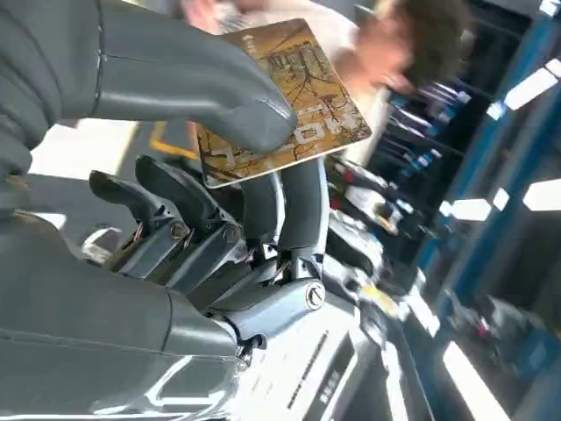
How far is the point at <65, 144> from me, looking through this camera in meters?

0.59

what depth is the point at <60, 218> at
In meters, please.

1.83

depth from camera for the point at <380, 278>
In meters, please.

2.12

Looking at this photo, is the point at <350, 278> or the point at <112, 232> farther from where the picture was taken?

point at <112, 232>

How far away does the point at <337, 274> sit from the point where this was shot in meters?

1.97

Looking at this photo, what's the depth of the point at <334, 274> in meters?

1.98

